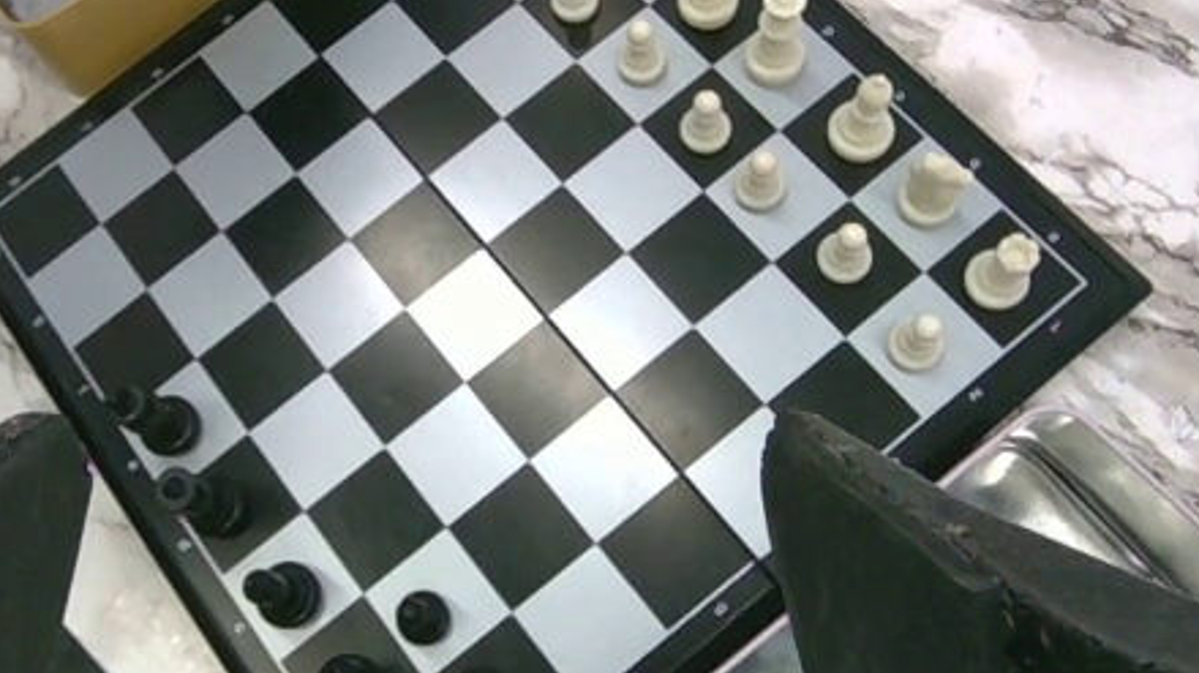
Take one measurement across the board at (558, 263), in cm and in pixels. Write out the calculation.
True size ≈ 28.0 cm
Opposite edges: (166, 570), (862, 27)
Apparent size = √((862 − 166)² + (570 − 27)²) = 883 px
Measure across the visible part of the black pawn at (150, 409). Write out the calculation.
True size ≈ 2.7 cm
Opposite edges: (125, 387), (190, 445)
Apparent size = √((190 − 125)² + (445 − 387)²) = 87 px
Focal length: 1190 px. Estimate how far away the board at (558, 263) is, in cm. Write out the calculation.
Depth = focal length × true size ÷ apparent size = 1190 × 28.0 ÷ 883 = 37.7 cm
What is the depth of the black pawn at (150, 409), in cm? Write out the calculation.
Depth = focal length × true size ÷ apparent size = 1190 × 2.7 ÷ 87 = 36.9 cm
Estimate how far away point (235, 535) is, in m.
0.36
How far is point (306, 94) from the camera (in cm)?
41.0
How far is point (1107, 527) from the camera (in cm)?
33.3
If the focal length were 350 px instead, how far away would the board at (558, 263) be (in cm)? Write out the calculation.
Depth = focal length × true size ÷ apparent size = 350 × 28.0 ÷ 883 = 11.1 cm
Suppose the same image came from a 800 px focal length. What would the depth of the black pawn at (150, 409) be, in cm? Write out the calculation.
Depth = focal length × true size ÷ apparent size = 800 × 2.7 ÷ 87 = 24.8 cm
